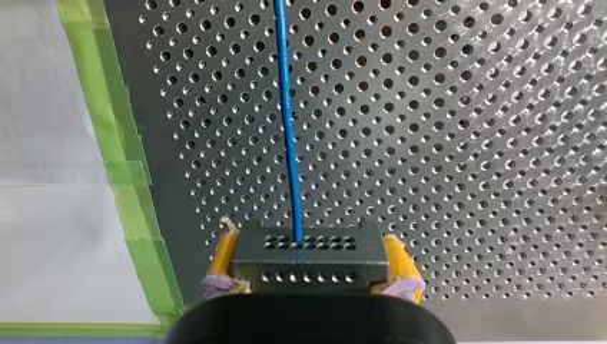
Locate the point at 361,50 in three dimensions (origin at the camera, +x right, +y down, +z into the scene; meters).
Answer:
(0.044, -0.105, 0.339)

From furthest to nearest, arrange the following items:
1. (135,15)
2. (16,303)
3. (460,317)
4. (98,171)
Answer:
(16,303) → (460,317) → (98,171) → (135,15)

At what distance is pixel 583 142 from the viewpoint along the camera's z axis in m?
0.35

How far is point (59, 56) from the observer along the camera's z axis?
0.37m

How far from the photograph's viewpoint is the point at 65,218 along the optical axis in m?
0.46

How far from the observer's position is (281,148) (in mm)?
388

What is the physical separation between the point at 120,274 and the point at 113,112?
196 mm

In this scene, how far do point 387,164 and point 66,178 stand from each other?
31.6cm

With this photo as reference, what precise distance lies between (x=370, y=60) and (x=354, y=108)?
41mm

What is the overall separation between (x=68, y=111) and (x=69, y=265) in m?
0.19

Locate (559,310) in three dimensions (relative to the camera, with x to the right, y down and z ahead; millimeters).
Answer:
(260, 129, 443)

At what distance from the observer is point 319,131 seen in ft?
1.24

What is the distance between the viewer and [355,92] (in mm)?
356

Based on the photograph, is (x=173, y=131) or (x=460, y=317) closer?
(x=173, y=131)

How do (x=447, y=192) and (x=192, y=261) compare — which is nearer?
(x=447, y=192)

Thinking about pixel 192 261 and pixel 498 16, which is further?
pixel 192 261

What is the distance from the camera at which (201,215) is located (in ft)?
1.42

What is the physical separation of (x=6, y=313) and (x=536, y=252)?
627 mm

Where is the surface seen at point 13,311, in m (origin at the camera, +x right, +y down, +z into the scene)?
(-0.371, 0.162, 0.548)

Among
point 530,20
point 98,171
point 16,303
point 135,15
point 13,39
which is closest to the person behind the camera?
point 530,20

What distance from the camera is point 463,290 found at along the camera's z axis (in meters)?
0.44

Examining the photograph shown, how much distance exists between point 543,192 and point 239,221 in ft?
0.93

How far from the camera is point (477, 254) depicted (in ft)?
1.39
